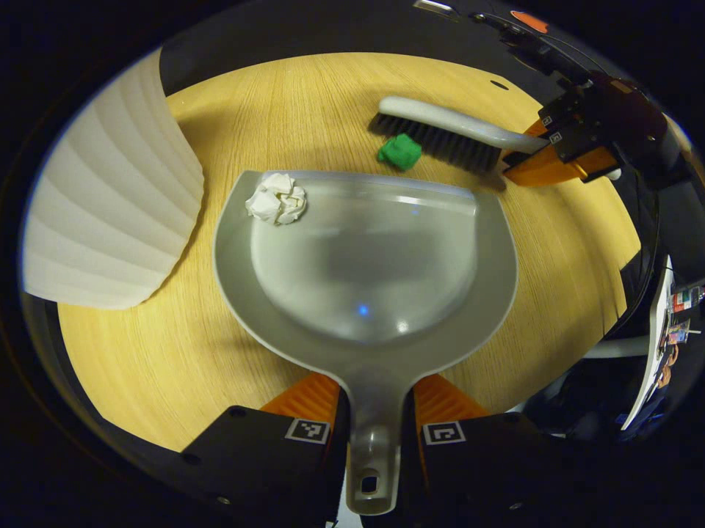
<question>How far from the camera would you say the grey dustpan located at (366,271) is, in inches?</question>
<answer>Roughly 6.0 in from the viewpoint.</answer>
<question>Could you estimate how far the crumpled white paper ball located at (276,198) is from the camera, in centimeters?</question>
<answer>It's 14.3 cm away.</answer>
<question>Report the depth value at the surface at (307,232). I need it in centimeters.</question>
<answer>Depth: 15.7 cm.</answer>
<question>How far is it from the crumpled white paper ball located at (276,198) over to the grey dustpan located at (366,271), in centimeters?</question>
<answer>Around 8.1 cm, point to point.</answer>
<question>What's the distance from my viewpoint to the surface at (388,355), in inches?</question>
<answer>Looks like 4.8 in.</answer>
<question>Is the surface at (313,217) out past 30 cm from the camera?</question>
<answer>no</answer>
